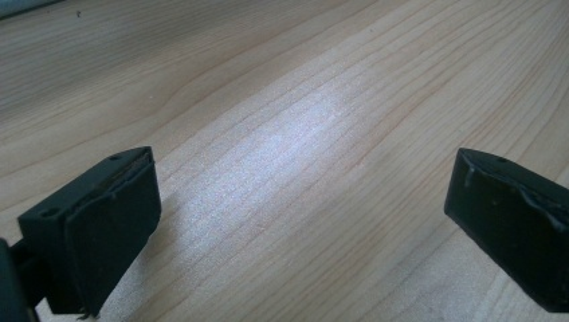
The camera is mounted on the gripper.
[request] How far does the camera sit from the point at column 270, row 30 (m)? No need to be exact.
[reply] It's roughly 0.15m from the lens.
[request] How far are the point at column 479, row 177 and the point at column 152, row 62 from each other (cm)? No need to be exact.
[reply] Estimated: 14cm.
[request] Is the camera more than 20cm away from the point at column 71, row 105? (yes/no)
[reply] no
